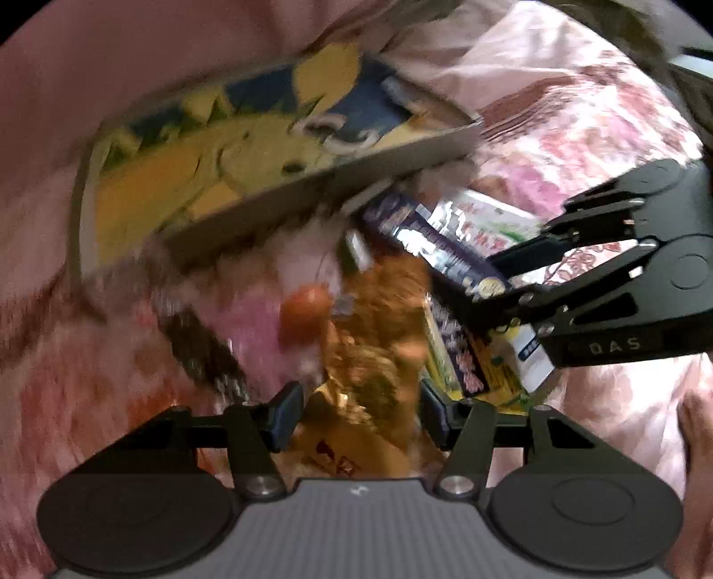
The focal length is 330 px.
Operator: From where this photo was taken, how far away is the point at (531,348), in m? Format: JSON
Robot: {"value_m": 0.168}
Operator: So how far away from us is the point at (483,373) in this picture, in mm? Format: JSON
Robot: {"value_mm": 169}
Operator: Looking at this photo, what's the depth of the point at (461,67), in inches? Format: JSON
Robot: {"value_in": 11.8}
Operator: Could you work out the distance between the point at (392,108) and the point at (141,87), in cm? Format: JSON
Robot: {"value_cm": 35.2}
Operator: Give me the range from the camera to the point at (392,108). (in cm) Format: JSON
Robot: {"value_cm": 31.1}
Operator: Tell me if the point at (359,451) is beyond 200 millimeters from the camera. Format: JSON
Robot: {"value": false}
